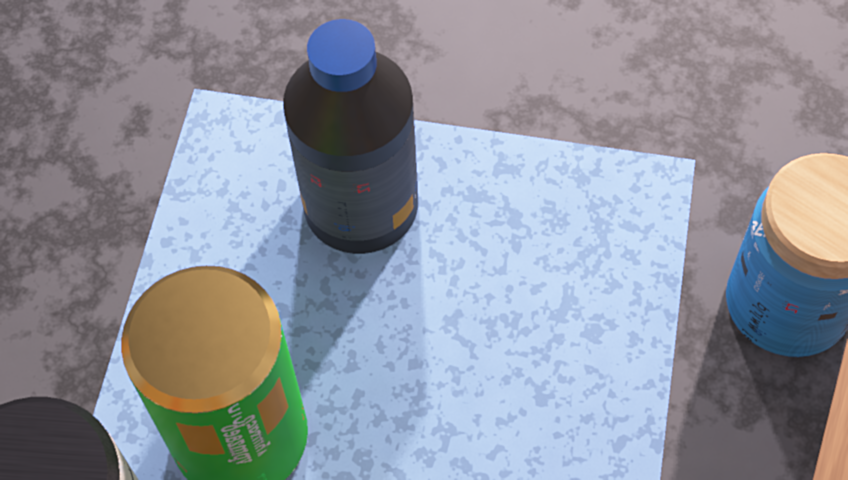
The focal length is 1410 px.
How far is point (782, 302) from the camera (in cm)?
64.6
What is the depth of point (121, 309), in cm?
71.6
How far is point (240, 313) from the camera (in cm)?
57.8
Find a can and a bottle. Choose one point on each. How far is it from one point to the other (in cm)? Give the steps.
Can: pixel (216, 375), depth ~ 56.5 cm
Bottle: pixel (352, 140), depth ~ 63.8 cm
Offset in the image plane ~ 11.2 cm
Depth offset = 63.8 - 56.5 = 7.3 cm
Straight-line distance = sqrt(offset in the image plane**2 + depth offset**2) = sqrt(11.2**2 + 7.3**2) = 13.4 cm
